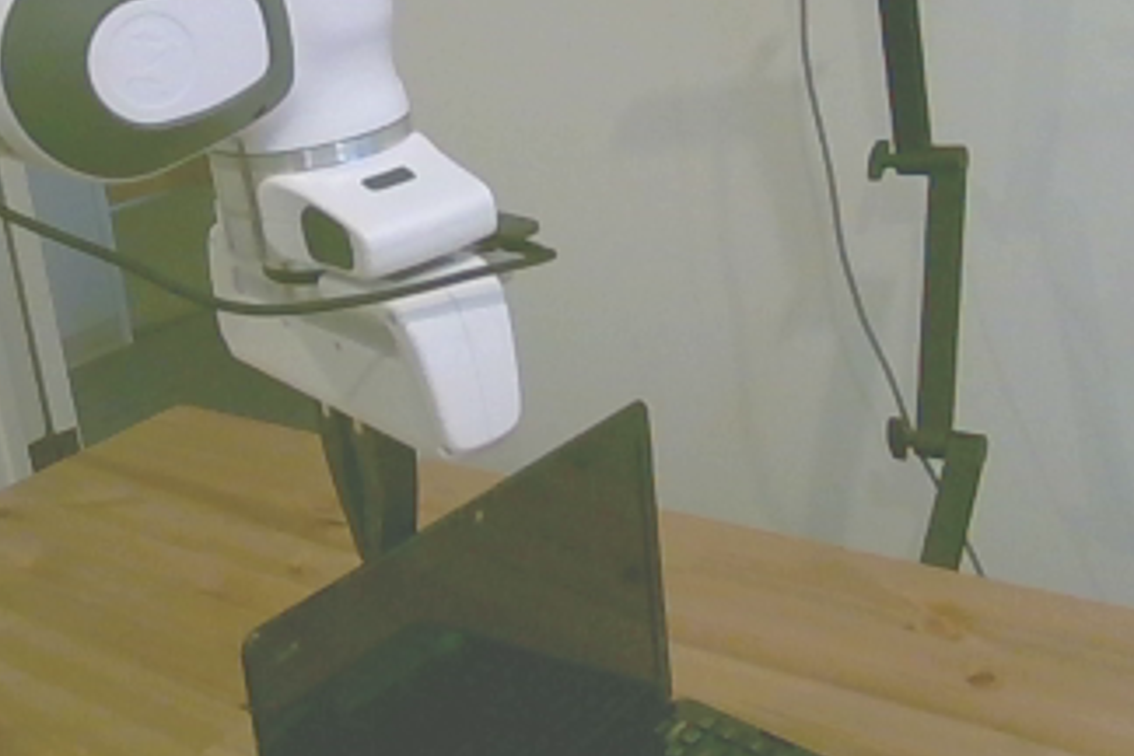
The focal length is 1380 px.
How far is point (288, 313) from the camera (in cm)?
61.9
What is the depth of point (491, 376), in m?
0.54
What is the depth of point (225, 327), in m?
0.68
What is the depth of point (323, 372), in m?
0.61
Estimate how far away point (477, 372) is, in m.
0.53
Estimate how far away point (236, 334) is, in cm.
67.5
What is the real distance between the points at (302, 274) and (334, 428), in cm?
9.0
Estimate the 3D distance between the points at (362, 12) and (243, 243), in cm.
10.8
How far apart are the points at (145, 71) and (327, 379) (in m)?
0.18
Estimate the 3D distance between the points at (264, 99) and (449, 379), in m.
0.13
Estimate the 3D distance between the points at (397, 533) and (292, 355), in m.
0.10
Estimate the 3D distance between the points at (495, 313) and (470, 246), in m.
0.03
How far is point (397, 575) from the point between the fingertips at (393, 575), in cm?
1.0
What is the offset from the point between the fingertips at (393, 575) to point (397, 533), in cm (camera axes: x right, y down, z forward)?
0.2, -2.4, -1.8
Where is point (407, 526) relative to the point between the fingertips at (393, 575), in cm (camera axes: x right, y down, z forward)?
0.6, -2.6, -1.6
